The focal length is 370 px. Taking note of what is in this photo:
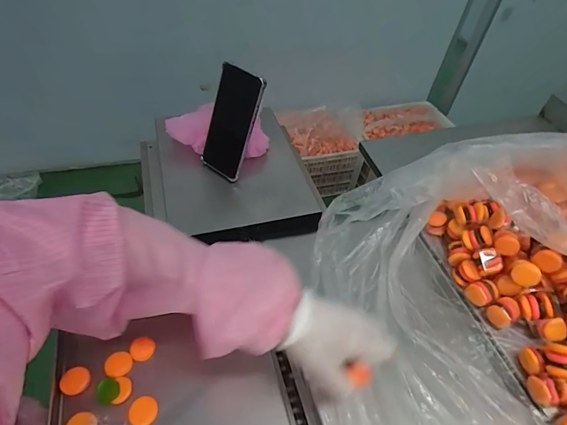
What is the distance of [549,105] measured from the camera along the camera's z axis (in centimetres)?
76.7

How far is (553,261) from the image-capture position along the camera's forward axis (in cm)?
44.2

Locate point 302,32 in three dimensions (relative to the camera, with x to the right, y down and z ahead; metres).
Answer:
(0.048, -0.446, 0.908)

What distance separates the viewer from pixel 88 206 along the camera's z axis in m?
0.337

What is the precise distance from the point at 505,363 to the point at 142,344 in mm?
429

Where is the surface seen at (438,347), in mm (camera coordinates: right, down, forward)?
(183, 159, 433)

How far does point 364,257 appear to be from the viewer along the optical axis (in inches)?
20.39

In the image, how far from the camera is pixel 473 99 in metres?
1.955

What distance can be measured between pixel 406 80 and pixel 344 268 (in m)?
1.629

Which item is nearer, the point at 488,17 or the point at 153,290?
the point at 153,290

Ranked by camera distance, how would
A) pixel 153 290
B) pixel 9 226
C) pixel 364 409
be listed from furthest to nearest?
pixel 364 409, pixel 153 290, pixel 9 226

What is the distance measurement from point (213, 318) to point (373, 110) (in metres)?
1.672

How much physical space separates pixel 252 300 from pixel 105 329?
0.622 ft

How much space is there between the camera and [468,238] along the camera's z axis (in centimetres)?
50.3

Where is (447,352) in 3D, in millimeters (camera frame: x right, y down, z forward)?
(193, 165, 431)

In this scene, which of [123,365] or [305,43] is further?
[305,43]

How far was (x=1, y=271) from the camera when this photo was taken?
254mm

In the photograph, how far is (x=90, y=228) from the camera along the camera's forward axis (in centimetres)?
32.9

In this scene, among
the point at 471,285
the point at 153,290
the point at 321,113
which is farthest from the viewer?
the point at 321,113

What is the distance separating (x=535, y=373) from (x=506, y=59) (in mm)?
1857

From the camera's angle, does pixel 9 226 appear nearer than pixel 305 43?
Yes

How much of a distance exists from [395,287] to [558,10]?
1.877 meters

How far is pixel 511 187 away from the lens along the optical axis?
0.465m
